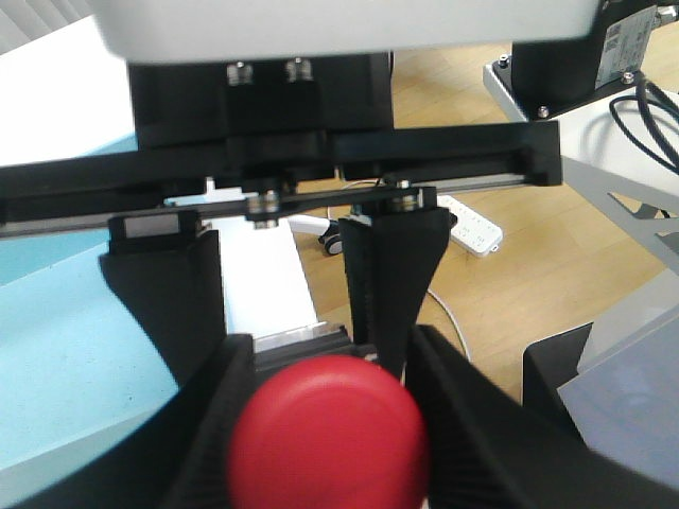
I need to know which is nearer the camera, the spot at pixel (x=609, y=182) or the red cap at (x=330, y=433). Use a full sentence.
Looking at the spot at pixel (x=609, y=182) and the red cap at (x=330, y=433), what sits nearer the lens is the red cap at (x=330, y=433).
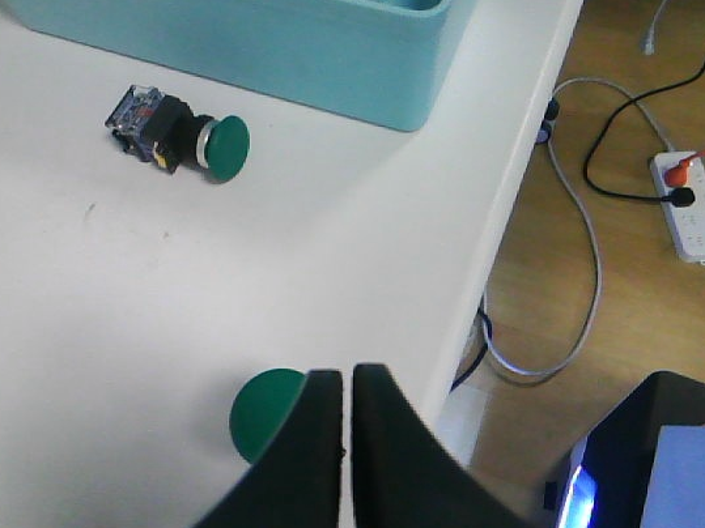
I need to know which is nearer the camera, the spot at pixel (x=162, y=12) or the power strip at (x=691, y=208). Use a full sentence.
Looking at the spot at pixel (x=162, y=12) and the power strip at (x=691, y=208), what sits nearer the lens is the spot at pixel (x=162, y=12).
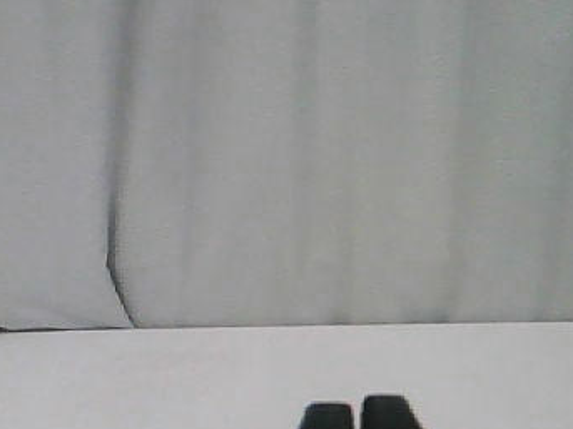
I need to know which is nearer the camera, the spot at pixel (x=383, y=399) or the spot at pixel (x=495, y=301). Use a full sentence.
Looking at the spot at pixel (x=383, y=399) and the spot at pixel (x=495, y=301), what sits nearer the lens is the spot at pixel (x=383, y=399).
